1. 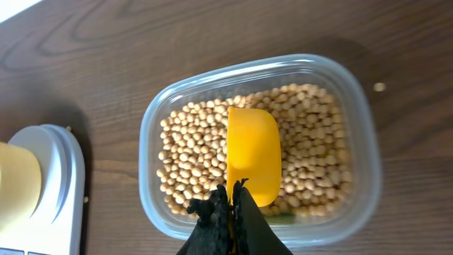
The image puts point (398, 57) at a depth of 19 cm.
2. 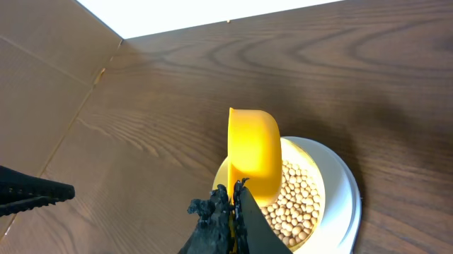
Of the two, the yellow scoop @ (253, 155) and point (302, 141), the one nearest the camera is the yellow scoop @ (253, 155).
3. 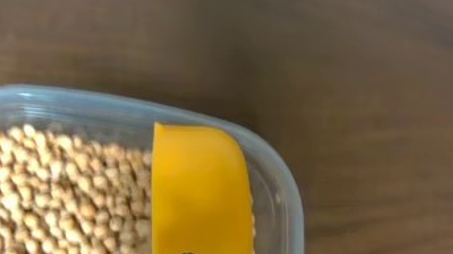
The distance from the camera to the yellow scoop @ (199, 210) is 12 cm.
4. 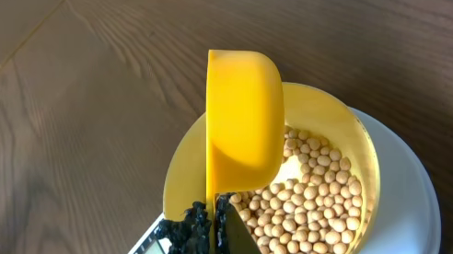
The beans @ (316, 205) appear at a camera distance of 18 cm.
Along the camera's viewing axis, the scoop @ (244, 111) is 11 cm out.
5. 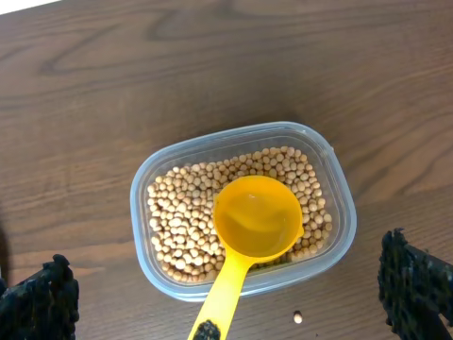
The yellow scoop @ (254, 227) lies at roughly 23 cm from the camera.
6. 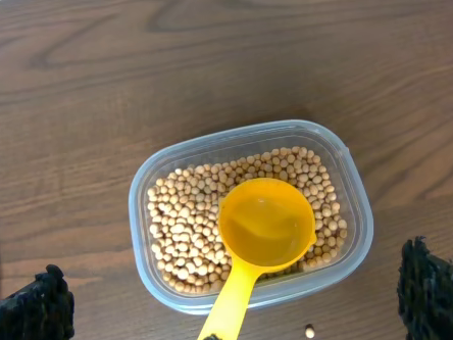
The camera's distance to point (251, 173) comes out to 26 cm.
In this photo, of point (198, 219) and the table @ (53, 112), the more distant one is the table @ (53, 112).
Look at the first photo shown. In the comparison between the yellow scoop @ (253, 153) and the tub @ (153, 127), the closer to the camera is the yellow scoop.
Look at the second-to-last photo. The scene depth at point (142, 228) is 23 cm.
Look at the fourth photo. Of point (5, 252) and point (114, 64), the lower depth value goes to point (5, 252).
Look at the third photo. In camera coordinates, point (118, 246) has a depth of 18 cm.
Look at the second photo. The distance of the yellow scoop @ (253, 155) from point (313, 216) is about 15 cm.
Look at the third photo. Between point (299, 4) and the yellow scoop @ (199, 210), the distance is 25 cm.
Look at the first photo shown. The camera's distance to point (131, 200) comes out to 27 cm.
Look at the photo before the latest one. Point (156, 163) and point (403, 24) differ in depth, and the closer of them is point (156, 163).
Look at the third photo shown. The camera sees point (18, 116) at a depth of 17 cm.
